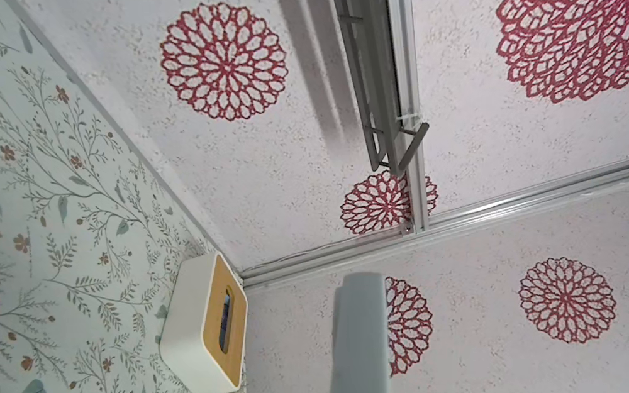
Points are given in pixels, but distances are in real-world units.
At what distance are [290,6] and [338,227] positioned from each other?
455 mm

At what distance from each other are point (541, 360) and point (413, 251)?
33.3 cm

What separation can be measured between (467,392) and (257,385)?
41.7 centimetres

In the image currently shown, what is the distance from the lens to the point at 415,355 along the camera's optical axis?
2.598ft

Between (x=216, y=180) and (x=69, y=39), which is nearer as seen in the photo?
(x=69, y=39)

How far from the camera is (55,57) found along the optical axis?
542mm

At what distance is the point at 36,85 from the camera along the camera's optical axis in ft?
1.630

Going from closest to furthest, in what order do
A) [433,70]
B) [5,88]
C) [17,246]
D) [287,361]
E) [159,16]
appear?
[17,246] < [5,88] < [159,16] < [433,70] < [287,361]

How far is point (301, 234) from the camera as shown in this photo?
3.042 ft

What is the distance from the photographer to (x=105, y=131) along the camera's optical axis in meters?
0.595

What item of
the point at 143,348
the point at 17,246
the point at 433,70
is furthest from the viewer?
the point at 433,70

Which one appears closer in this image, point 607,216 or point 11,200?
point 11,200

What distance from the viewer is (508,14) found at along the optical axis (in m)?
0.606

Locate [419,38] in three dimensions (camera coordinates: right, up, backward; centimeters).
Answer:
(15.1, 20.8, -62.1)

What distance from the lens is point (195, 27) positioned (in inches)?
23.41

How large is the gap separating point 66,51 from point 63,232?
237 mm

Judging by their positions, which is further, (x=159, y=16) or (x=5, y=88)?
(x=159, y=16)

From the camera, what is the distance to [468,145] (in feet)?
2.567

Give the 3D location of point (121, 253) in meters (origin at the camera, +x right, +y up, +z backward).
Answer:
(-0.236, -0.070, -0.545)

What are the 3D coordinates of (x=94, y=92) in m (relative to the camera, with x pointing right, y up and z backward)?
(-0.290, 0.125, -0.615)

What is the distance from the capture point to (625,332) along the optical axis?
700 mm

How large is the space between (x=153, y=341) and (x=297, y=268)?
0.447 m

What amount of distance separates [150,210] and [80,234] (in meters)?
0.163
